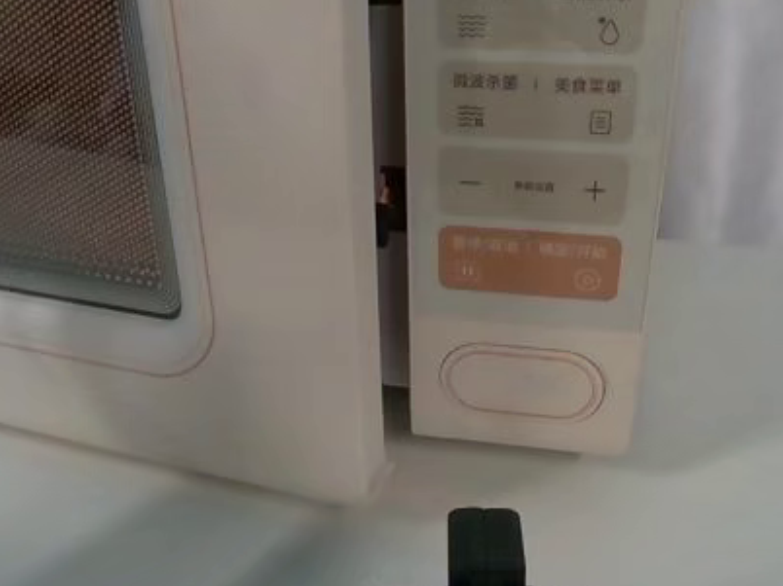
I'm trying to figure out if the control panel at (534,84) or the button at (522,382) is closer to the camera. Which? the control panel
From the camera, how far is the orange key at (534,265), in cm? roughly 24.8 cm
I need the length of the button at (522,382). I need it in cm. roughly 5.7 cm
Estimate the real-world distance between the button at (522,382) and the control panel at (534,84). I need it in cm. roughly 10.3 cm
